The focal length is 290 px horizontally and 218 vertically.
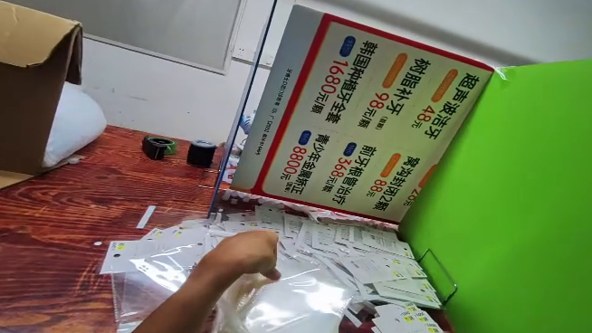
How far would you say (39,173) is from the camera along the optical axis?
701mm

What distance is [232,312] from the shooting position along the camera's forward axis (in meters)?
0.327

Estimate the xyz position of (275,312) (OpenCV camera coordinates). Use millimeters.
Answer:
(-24, 230, 329)

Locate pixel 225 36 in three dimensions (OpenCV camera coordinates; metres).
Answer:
(-0.419, -1.028, 1.777)

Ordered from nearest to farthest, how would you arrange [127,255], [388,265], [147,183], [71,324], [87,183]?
[71,324] < [127,255] < [388,265] < [87,183] < [147,183]

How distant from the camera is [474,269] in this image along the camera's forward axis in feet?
1.772

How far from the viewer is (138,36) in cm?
174.2

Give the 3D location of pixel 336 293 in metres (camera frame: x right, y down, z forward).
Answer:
(0.058, 0.243, 0.400)

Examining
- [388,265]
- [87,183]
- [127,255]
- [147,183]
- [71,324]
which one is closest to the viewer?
[71,324]

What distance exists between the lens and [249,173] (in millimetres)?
815

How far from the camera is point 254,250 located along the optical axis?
0.308 metres

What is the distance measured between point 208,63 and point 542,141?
1.783 m

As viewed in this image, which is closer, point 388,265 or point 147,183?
point 388,265

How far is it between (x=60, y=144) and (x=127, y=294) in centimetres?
53.9

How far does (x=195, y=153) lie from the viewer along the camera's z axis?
39.63 inches

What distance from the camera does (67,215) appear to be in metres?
0.574

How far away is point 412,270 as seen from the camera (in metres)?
0.620

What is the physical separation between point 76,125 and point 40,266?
52.5 cm

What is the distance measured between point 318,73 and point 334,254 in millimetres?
537

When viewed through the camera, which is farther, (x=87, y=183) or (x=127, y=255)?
(x=87, y=183)

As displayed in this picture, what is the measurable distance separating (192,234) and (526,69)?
0.816 metres

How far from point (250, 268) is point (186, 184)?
0.620m
